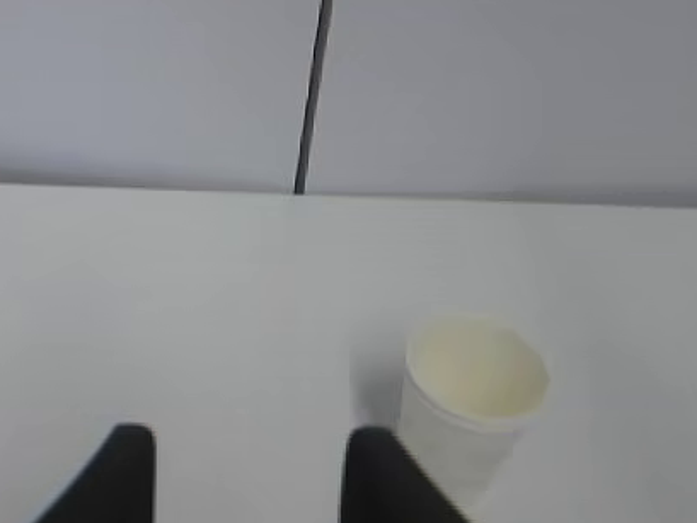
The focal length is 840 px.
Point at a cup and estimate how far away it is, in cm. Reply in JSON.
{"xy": [476, 379], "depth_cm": 45.6}
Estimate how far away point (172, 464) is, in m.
0.466
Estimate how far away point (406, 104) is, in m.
0.622
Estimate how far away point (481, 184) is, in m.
0.676
